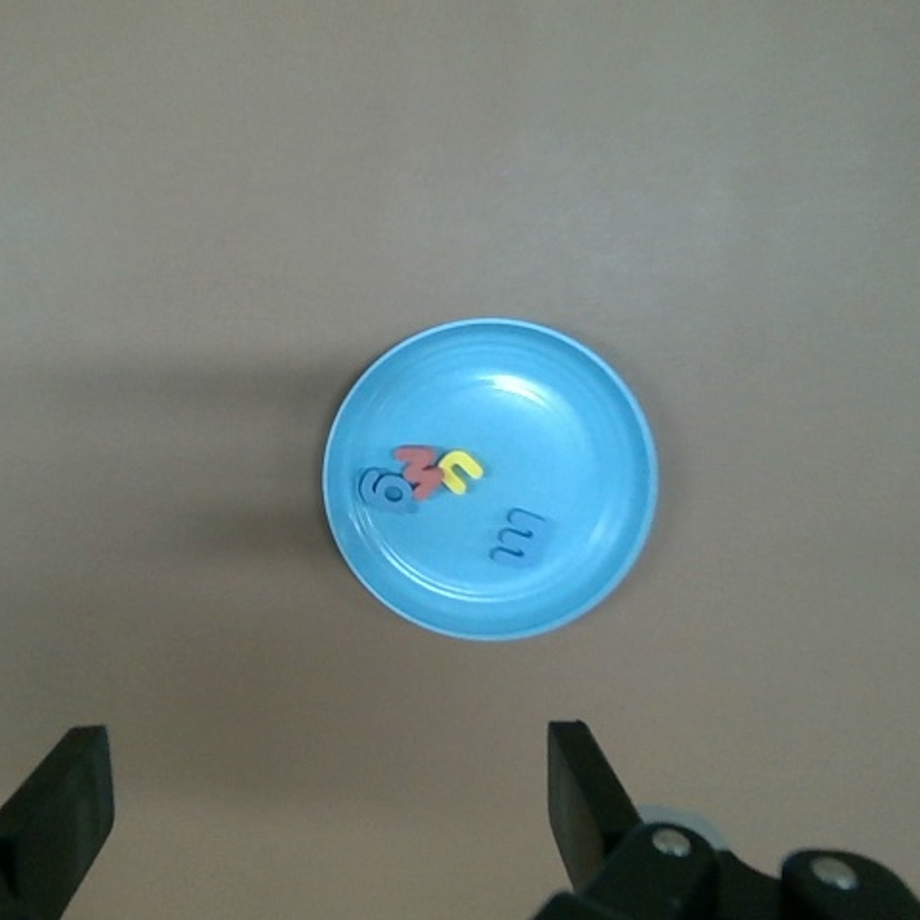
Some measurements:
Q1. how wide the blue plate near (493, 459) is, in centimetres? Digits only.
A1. 19.6

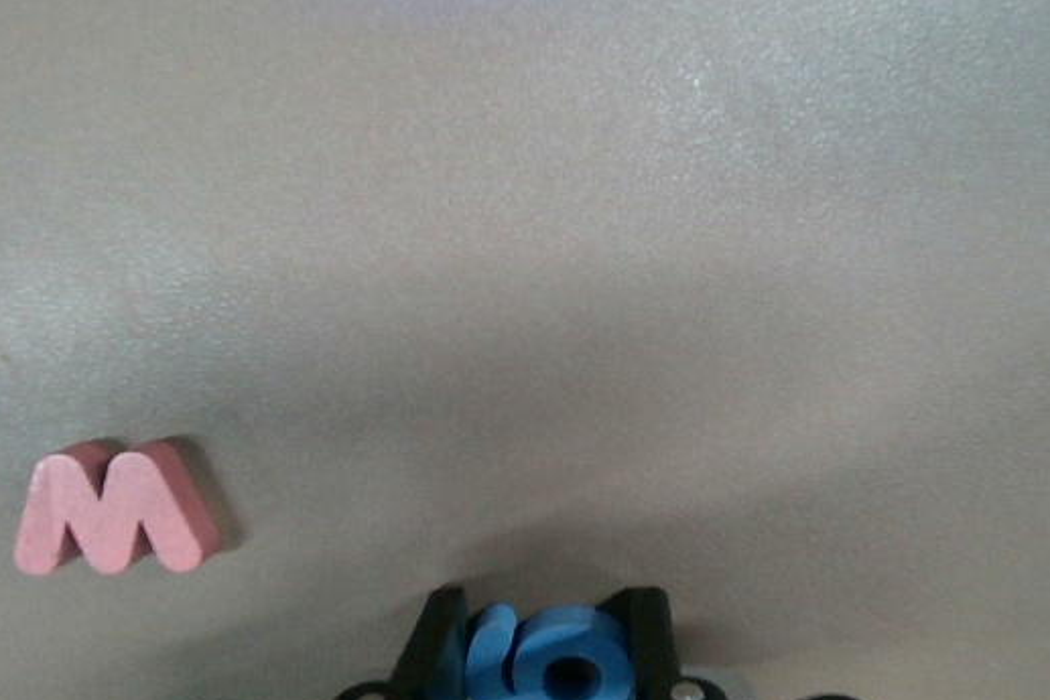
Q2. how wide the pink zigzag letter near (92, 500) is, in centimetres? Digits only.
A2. 2.2

